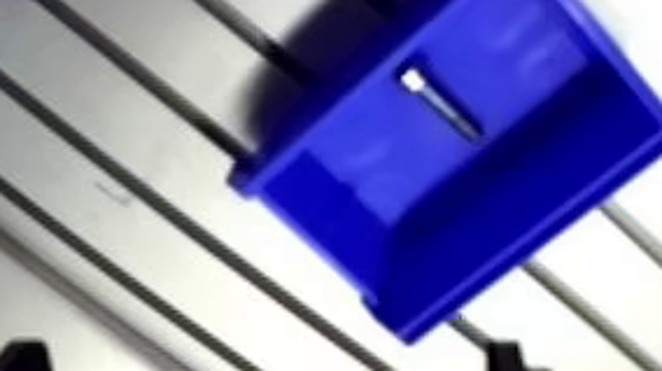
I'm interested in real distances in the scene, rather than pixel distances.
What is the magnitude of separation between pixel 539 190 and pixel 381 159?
8.2 cm

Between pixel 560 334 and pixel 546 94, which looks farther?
pixel 560 334

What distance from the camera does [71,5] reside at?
416 mm

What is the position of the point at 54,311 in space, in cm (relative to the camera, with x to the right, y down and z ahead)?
(-15.4, 6.7, 47.5)

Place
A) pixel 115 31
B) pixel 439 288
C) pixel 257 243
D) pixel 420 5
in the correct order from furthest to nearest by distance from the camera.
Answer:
pixel 257 243, pixel 115 31, pixel 439 288, pixel 420 5

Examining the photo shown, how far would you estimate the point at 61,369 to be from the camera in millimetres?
484

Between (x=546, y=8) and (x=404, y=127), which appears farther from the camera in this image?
(x=404, y=127)

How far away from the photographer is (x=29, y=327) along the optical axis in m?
0.477

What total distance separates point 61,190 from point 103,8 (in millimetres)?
100

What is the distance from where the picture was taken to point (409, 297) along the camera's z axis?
403mm

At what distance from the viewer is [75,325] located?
0.482 metres

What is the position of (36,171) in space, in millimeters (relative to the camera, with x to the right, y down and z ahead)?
(-154, -9, 449)

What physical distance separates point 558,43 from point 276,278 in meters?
0.185

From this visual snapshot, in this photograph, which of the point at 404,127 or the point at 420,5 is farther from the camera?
the point at 404,127

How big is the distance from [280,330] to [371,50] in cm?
17.2

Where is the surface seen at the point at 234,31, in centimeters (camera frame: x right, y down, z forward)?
(-4.6, -7.2, 41.3)

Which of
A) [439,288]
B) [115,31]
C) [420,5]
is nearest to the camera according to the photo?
[420,5]

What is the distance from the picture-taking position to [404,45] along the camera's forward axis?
1.080 feet

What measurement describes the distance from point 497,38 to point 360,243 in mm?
116

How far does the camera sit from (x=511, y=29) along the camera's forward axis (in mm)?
395

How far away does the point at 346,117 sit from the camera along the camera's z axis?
0.419 meters

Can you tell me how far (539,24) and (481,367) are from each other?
7.50 inches

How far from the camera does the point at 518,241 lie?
1.197 ft
